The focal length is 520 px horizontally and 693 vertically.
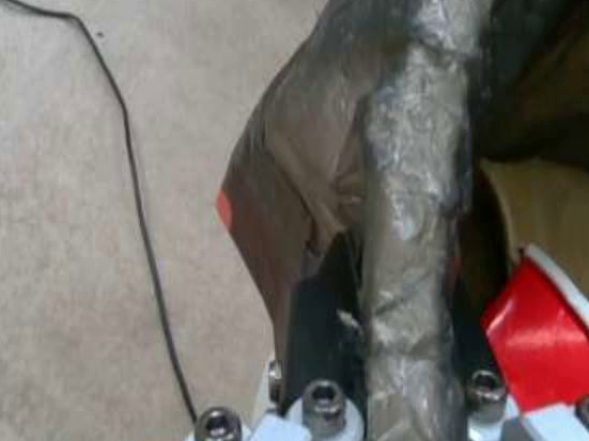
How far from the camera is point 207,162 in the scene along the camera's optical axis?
66.3 centimetres

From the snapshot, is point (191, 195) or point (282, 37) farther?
point (282, 37)

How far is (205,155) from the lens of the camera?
0.669m

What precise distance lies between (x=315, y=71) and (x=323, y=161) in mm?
22

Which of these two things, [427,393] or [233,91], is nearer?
[427,393]

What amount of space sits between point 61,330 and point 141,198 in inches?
5.93

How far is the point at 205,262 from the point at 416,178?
1.628 feet

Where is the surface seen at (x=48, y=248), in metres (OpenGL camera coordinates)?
(-0.285, -0.025, -0.611)

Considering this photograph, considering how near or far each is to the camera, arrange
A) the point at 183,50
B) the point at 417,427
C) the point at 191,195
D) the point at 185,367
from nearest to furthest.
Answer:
the point at 417,427, the point at 185,367, the point at 191,195, the point at 183,50

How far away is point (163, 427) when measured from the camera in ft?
1.646

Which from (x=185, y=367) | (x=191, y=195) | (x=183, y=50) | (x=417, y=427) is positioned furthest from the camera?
(x=183, y=50)

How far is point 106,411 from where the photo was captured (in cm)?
51.2

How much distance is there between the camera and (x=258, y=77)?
0.733m

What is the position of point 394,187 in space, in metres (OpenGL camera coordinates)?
(0.022, 0.005, -0.113)

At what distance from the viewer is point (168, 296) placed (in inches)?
22.58

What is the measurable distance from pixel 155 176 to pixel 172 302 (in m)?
0.144

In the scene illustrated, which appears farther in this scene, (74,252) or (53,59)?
(53,59)

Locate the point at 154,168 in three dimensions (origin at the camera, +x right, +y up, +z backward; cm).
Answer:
(-17.4, 4.8, -66.3)

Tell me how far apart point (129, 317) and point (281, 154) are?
1.467ft

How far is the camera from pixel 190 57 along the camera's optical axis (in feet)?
2.495

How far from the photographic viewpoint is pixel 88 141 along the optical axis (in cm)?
69.0

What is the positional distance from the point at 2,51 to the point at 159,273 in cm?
40.8

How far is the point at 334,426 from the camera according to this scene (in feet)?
0.315
